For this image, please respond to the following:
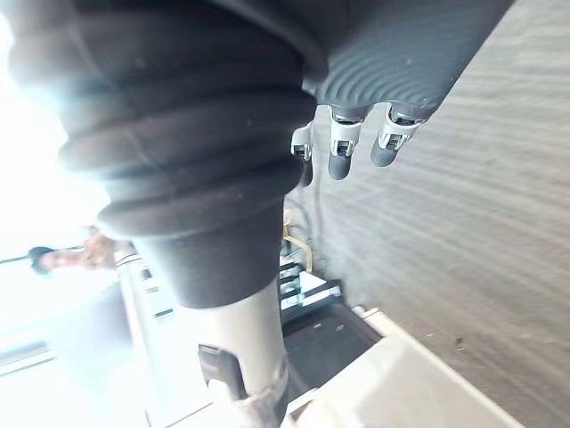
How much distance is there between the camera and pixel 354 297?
97.9cm

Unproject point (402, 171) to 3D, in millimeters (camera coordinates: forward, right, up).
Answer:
(704, 322, 139)

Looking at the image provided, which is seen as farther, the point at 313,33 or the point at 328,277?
the point at 328,277

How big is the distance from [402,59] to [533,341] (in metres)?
0.816

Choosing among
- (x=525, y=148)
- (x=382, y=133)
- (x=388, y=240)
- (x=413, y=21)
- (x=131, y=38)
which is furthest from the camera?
(x=388, y=240)

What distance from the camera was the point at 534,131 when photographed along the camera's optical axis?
1.594 feet

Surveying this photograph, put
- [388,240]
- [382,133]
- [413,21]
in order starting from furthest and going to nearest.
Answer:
[388,240] → [382,133] → [413,21]

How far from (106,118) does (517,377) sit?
37.31 inches

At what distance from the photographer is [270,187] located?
0.214 ft

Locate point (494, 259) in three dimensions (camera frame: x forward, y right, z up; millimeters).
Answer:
(612, 491, -80)

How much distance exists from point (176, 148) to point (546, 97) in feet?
2.183

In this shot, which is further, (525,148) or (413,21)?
(525,148)

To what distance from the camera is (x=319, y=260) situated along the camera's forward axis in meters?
1.055

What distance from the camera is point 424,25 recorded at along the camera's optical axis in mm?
68

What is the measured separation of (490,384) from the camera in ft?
2.314

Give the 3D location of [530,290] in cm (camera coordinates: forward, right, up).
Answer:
(57.8, 54.4, -14.2)

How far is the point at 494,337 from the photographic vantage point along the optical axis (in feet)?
2.182

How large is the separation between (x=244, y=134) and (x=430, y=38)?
0.059 meters

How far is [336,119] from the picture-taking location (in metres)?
0.144

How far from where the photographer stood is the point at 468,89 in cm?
53.8

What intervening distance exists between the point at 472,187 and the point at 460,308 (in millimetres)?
327

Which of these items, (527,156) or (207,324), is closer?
(207,324)

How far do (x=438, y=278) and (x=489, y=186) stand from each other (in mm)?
276
